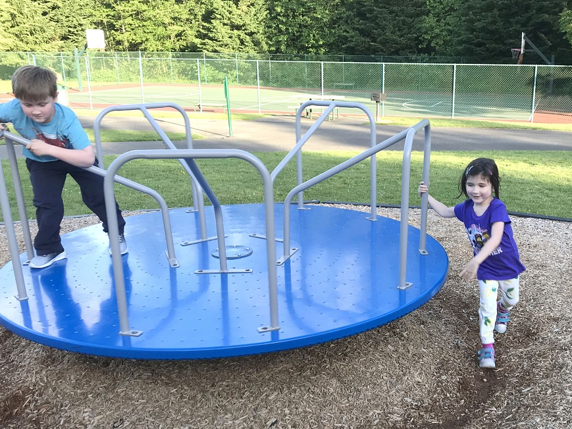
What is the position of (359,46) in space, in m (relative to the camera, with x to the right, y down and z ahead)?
(4.76, -10.86, 33.90)

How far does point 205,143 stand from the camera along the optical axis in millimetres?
11045

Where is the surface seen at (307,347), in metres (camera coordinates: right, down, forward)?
(0.13, 0.78, 3.10)

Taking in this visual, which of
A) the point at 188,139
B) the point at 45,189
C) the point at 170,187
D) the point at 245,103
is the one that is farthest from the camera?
the point at 245,103

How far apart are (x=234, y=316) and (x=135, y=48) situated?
4047cm

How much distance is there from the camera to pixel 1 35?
3365 centimetres

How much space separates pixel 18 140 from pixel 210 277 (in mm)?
1259

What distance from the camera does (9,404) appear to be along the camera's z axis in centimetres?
266

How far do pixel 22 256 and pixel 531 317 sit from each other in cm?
338

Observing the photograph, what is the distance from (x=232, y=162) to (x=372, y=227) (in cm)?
510

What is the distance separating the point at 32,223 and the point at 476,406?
4668mm

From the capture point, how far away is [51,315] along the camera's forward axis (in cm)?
265

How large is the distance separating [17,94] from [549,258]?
4045mm

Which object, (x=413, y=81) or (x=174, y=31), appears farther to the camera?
(x=174, y=31)

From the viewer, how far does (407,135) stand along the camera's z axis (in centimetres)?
258

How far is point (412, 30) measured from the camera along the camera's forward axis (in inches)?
1308

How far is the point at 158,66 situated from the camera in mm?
27259

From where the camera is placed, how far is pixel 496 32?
2836 centimetres

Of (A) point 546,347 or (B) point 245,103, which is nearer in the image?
(A) point 546,347

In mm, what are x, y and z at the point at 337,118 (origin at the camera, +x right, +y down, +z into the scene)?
(1673, -3123, 17113)

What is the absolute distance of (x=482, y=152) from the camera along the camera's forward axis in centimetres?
975

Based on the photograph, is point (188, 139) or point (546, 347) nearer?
point (546, 347)

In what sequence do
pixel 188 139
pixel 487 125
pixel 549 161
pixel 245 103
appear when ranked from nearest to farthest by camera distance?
pixel 188 139, pixel 549 161, pixel 487 125, pixel 245 103
